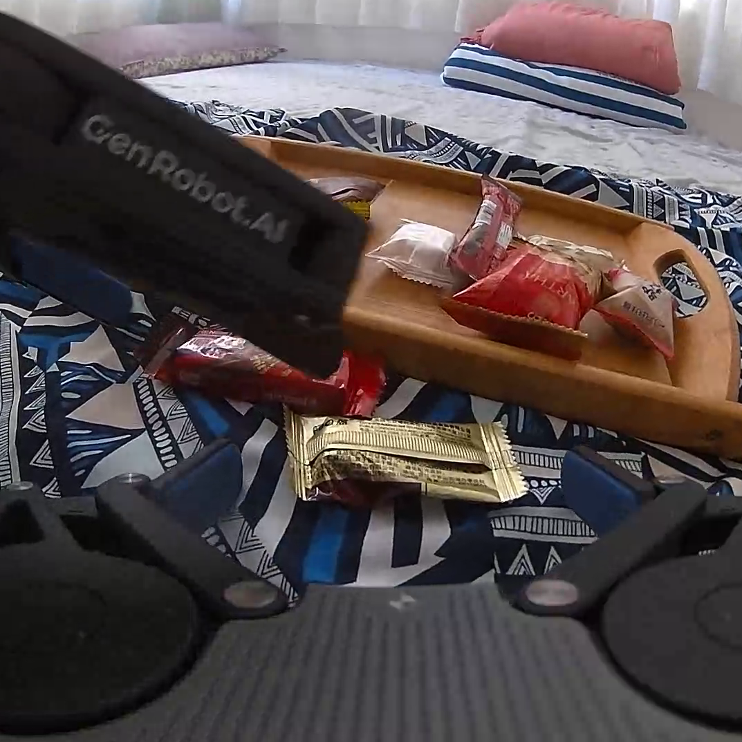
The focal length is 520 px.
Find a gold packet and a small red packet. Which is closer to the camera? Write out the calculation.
Gold packet: pixel (346, 460), depth ≈ 14.7 cm
Small red packet: pixel (480, 250), depth ≈ 26.7 cm
Compare the depths: 14.7 < 26.7
Answer: gold packet
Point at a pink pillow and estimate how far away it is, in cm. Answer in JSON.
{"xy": [538, 32], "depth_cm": 114.5}
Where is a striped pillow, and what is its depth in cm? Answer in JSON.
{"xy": [583, 91], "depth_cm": 111.3}
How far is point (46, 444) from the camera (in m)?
0.14
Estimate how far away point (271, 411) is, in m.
0.18
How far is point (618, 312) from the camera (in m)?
0.23
